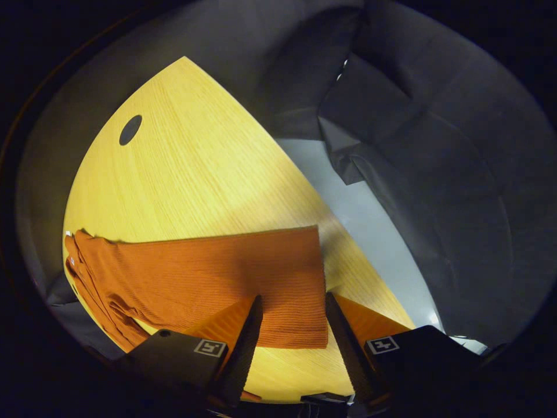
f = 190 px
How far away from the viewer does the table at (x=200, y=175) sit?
Roughly 129 mm.
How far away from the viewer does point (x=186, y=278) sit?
Roughly 132 mm.
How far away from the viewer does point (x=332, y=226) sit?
Roughly 112 mm.
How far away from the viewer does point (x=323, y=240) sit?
Roughly 113 mm.
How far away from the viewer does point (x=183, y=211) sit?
Roughly 132 mm.
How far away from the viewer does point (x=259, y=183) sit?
Roughly 120 mm.
